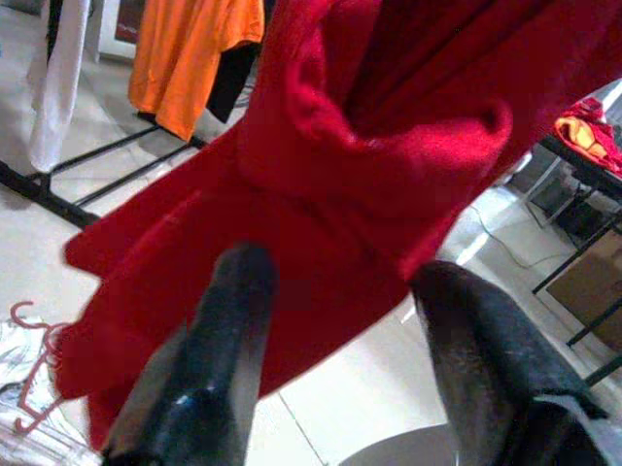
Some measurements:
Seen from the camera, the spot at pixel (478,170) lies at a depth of 80 mm.
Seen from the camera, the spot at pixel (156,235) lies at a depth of 125 mm.
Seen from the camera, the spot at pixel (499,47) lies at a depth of 81 mm.
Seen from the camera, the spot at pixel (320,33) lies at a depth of 76 mm.
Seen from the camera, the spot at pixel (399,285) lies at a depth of 106 mm.
